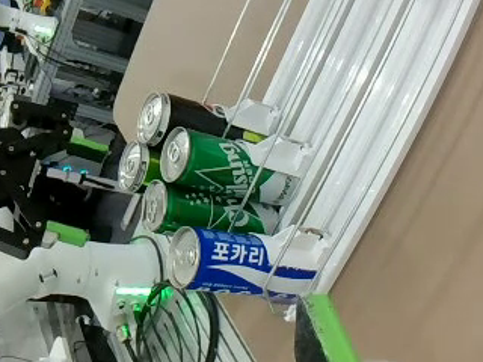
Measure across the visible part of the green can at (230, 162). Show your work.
Actual size ≈ 5.2 cm
Opposite edges: (223, 195), (236, 141)
Size in pixels = √((236 − 223)² + (195 − 141)²) = 56 px
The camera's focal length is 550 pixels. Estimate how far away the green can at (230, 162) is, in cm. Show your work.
Distance = focal length × actual size / size in pixels = 550 × 5.2 / 56 = 51.1 cm
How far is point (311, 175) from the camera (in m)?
0.53
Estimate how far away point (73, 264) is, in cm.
98.8
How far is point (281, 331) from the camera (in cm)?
53.3
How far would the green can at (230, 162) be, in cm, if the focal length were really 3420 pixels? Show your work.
Distance = focal length × actual size / size in pixels = 3420 × 5.2 / 56 = 317.6 cm
